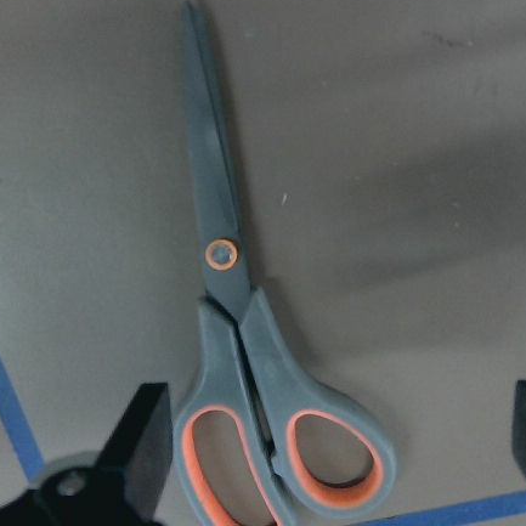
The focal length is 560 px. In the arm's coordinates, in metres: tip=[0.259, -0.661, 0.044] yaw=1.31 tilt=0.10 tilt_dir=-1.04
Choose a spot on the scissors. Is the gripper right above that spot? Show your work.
Scissors: pixel (247, 356)
Spot straight below the gripper: (337, 367)
Error right in the picture ≈ -0.033 m
Error up in the picture ≈ 0.007 m
Picture right, in the arm's axes = (cos(yaw), sin(yaw)) = (cos(1.31), sin(1.31)) = (0.258, 0.966)
Picture up, in the arm's axes = (-sin(yaw), cos(yaw)) = (-0.966, 0.258)
Move = error right × picture right + error up × picture up = -0.033 × (0.258, 0.966) + 0.007 × (-0.966, 0.258) = (-0.015, -0.030) m
Goal = tip + move = (0.259, -0.661) + (-0.015, -0.030) = (0.244, -0.691) m
Distance to move = √((-0.015)² + (-0.030)²) = 0.034 m
Lined up (within 0.02 m)? 0.034 ≥ 0.02, so no
